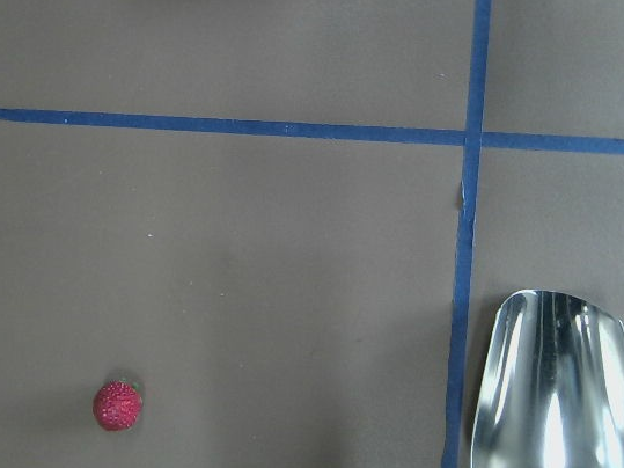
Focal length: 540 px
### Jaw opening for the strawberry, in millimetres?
31

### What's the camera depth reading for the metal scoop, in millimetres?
320

